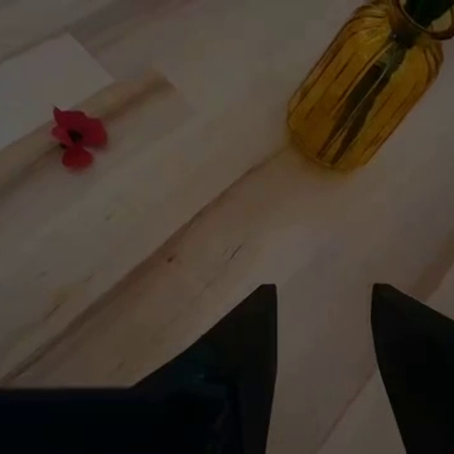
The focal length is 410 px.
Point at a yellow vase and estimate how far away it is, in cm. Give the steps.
Pixel: (367, 82)
Edge pixels: (331, 43), (415, 103)
Size in pixels = sqrt((415 - 331)^2 + (103 - 43)^2) = 103 px
Real size ≈ 5.6 cm
Depth = focal length * real size / size in pixels = 410 * 5.6 / 103 = 22.3 cm
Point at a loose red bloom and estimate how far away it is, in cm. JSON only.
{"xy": [72, 130], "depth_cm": 22.5}
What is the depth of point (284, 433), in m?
0.220
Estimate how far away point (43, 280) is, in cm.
20.6
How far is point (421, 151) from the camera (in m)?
0.304
